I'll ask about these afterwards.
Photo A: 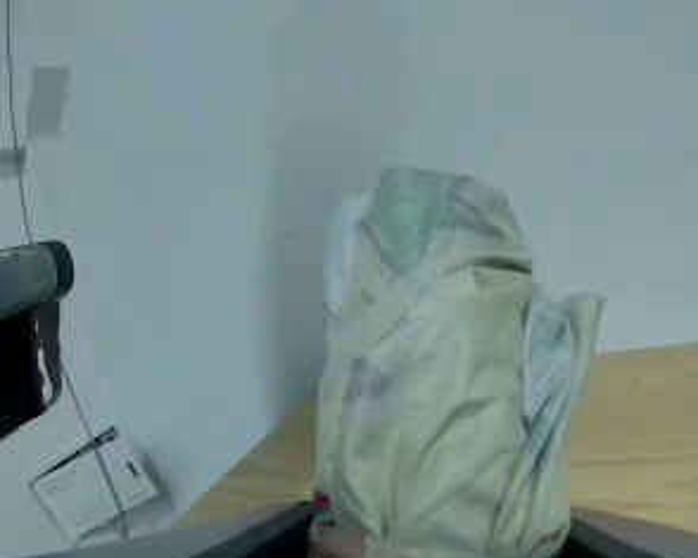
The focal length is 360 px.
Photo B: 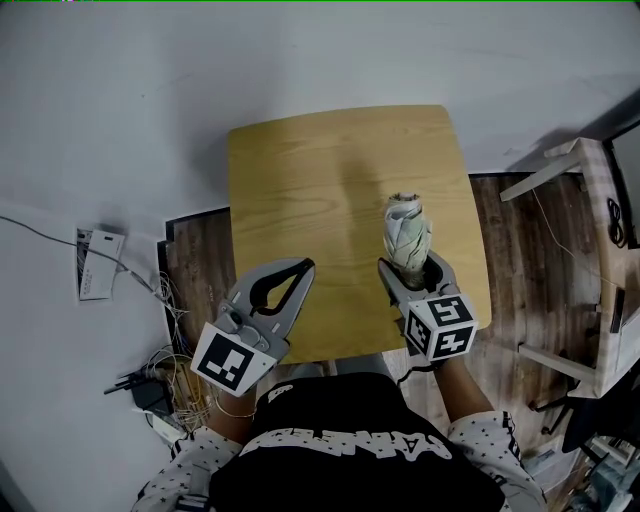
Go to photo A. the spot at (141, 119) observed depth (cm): 70.6
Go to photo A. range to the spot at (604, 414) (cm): 27.7
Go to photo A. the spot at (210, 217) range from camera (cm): 66.7
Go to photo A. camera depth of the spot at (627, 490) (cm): 18.6
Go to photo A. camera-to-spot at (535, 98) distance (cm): 37.0
